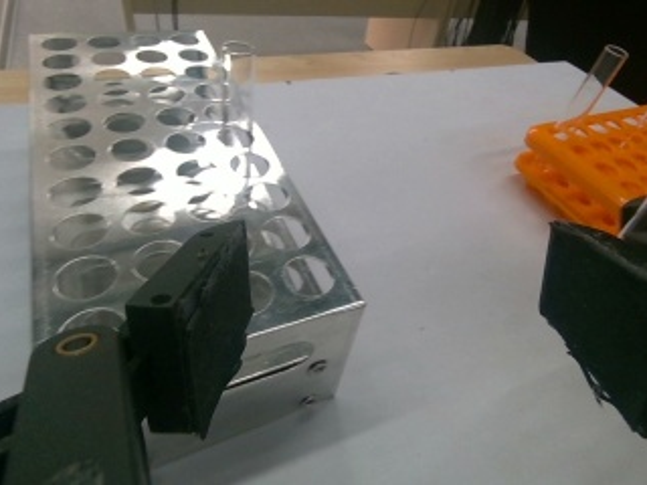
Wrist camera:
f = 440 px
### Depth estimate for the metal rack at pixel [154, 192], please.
184 millimetres.

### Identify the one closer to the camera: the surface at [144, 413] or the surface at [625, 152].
The surface at [144, 413].

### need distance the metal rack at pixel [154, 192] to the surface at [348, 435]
134 millimetres.

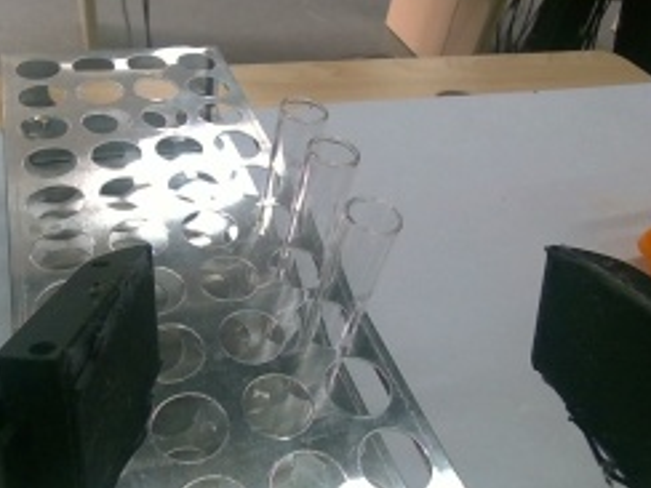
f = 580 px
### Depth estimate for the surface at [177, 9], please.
2092 millimetres.

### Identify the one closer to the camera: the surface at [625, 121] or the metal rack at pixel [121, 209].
The metal rack at pixel [121, 209].

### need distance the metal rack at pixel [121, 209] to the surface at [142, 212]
7 millimetres.

